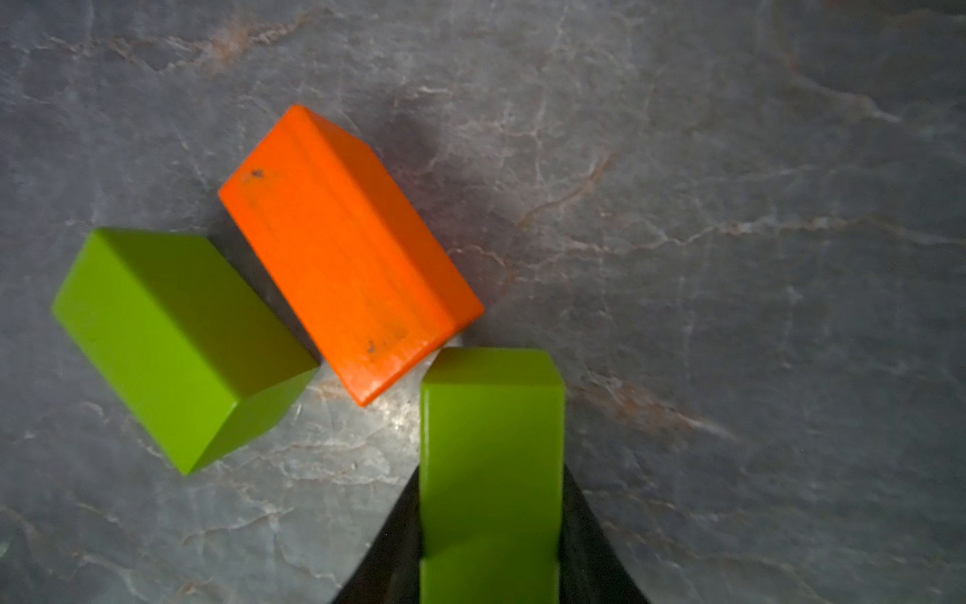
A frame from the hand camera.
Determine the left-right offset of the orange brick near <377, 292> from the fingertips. Best guess: 2.4 cm to the left.
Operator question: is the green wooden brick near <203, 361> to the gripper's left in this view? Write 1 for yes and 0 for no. 1
